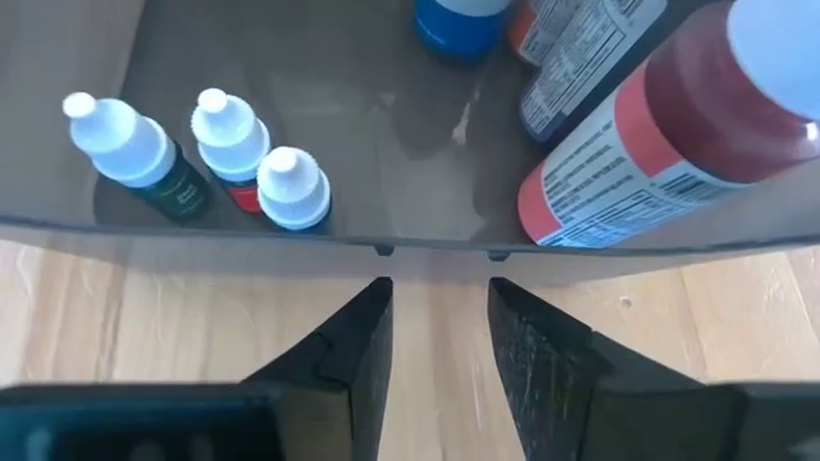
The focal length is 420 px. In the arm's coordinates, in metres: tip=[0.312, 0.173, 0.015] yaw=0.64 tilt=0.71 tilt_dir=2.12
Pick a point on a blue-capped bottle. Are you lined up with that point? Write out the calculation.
Blue-capped bottle: pixel (459, 24)
Where the gripper would land if lowered vertically: (435, 318)
Error right in the image ≈ 0.008 m
Error up in the image ≈ 0.101 m
Image right, in the arm's axes = (cos(yaw), sin(yaw)) = (cos(0.64), sin(0.64)) = (0.802, 0.597)
Image up, in the arm's axes = (-sin(yaw), cos(yaw)) = (-0.597, 0.802)
Move = error right × image right + error up × image up = 0.008 × (0.802, 0.597) + 0.101 × (-0.597, 0.802) = (-0.054, 0.086) m
New position = tip + move = (0.312, 0.173) + (-0.054, 0.086) = (0.258, 0.259) m
Distance to move = √((-0.054)² + 0.086²) = 0.102 m
Lined up (within 0.02 m)? 0.102 ≥ 0.02, so no
